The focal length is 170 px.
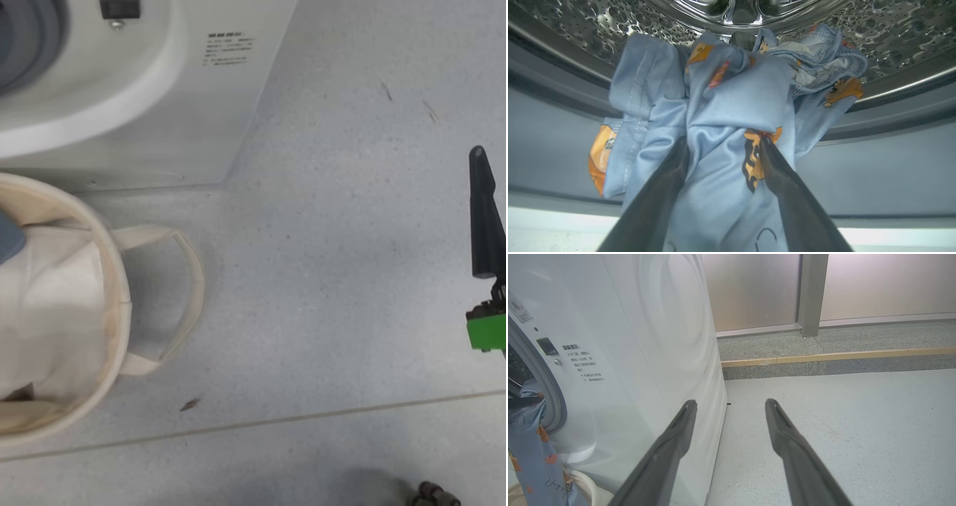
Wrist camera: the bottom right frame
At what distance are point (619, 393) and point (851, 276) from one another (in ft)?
3.95

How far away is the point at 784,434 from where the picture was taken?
8.4 centimetres

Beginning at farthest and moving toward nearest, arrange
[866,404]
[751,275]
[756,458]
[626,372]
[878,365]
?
[751,275] → [878,365] → [866,404] → [756,458] → [626,372]

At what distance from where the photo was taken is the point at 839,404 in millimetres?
707

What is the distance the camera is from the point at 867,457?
506 mm

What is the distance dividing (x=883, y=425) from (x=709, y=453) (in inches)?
23.91

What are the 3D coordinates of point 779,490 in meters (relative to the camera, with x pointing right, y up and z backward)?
(0.135, -0.306, -0.465)

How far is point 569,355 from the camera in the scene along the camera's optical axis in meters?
0.19

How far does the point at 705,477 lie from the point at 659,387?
0.31 metres

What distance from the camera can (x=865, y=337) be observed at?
919 millimetres

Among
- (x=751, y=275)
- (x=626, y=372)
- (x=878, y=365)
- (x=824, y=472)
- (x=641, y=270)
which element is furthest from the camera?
(x=751, y=275)

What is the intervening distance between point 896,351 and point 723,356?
0.85 m

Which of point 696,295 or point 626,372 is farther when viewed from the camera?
point 696,295

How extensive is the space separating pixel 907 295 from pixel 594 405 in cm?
146.9

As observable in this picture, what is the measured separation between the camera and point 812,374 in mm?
903

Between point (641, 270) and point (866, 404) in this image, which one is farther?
point (866, 404)

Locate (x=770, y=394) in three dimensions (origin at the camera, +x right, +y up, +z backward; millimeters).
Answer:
(190, -73, -822)

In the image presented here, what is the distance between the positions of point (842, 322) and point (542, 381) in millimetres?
1274

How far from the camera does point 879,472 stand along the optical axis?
1.515ft

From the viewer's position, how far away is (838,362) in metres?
0.85

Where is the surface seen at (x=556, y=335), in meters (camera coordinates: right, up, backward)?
(-0.184, 0.047, -0.175)

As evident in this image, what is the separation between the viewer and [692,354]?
407mm

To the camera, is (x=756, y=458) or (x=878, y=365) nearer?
(x=756, y=458)
